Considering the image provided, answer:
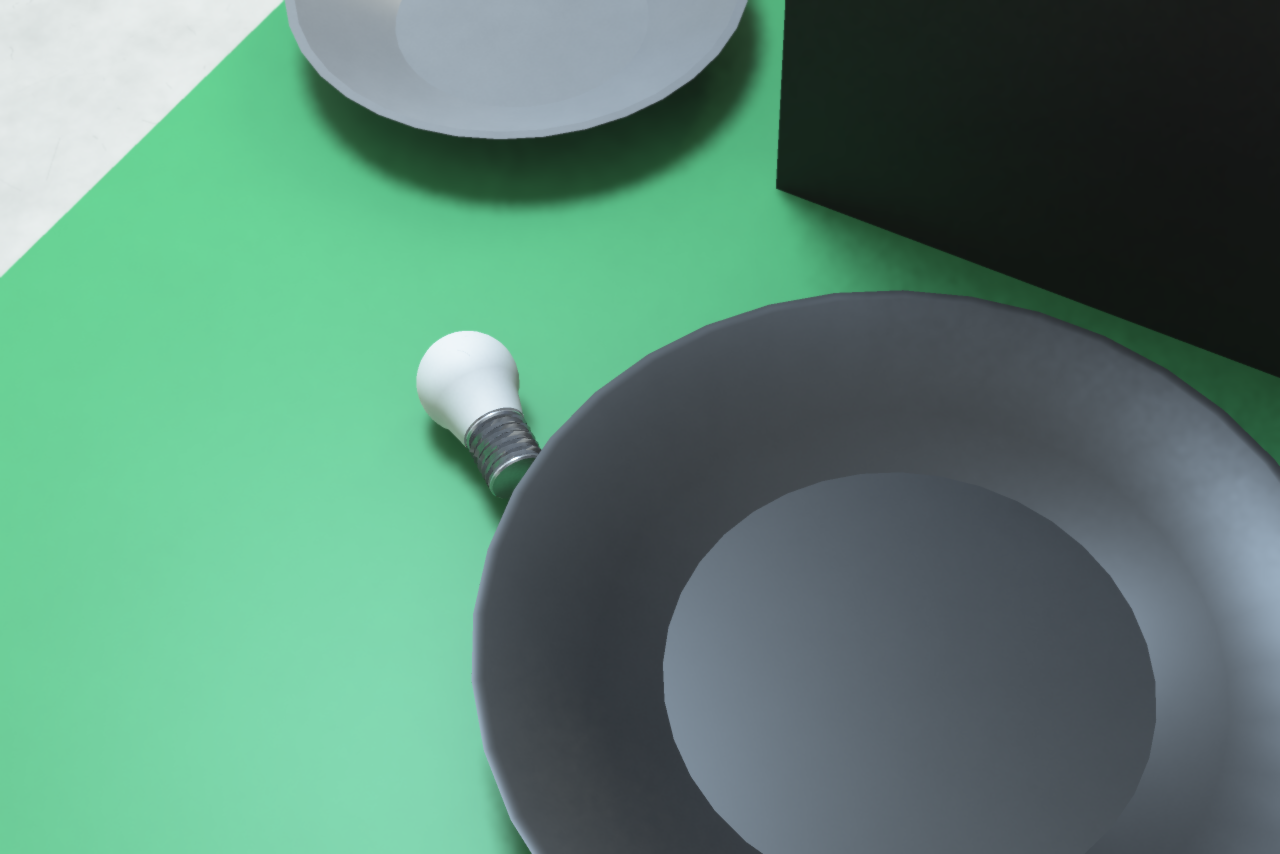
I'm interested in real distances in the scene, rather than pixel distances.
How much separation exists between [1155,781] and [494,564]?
0.532 ft

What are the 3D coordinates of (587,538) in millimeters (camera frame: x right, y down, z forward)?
(-13, 28, 462)

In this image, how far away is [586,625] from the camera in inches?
17.77

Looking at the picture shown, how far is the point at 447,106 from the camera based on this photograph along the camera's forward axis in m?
0.563

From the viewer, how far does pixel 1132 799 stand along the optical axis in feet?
1.409

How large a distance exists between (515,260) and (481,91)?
2.64 inches

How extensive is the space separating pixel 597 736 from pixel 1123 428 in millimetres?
157

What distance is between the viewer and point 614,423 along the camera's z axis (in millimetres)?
475

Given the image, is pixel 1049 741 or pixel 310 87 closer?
pixel 1049 741

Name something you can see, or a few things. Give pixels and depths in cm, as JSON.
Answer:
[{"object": "bulb", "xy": [479, 405], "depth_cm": 47.9}]

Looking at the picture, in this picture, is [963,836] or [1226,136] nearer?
[963,836]

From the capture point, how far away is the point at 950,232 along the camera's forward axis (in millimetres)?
529

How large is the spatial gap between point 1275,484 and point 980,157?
0.117 meters

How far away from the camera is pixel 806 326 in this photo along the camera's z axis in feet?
1.614

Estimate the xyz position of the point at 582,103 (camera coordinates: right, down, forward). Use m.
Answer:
(-0.017, -0.098, 0.563)

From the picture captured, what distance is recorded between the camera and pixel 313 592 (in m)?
0.473

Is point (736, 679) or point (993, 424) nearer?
point (736, 679)

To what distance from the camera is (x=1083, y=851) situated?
42.2 cm
